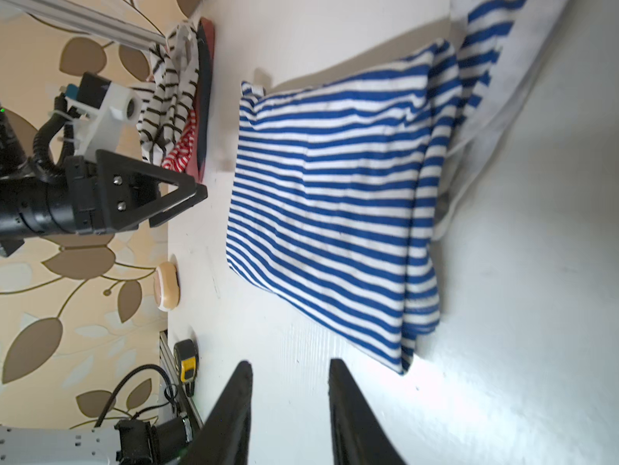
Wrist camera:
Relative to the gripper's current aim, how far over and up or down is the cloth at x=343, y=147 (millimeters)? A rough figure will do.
40 millimetres to the right; 55 millimetres up
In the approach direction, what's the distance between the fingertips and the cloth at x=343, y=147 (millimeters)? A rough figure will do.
122 millimetres
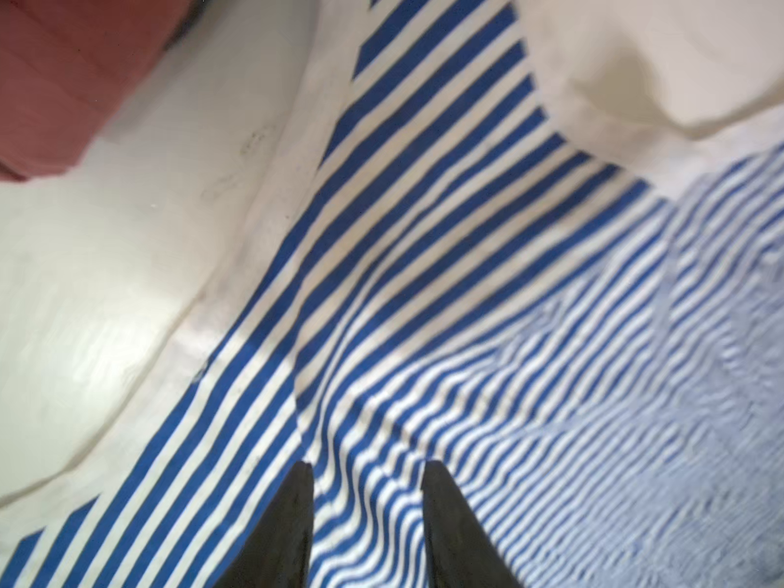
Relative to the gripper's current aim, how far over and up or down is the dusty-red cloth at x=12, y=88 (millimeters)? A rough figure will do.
60 millimetres to the left; 92 millimetres up
